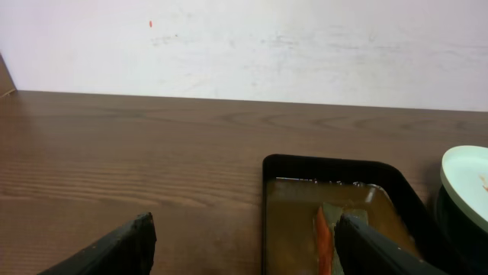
how far do the fingers have to go forward to get to the black tray @ <322, 169>
Answer: 23.2 cm
If I wanted my jaws lined up with the black tray @ <322, 169>, how far would I slide sideways?
Answer: right: 11.1 cm
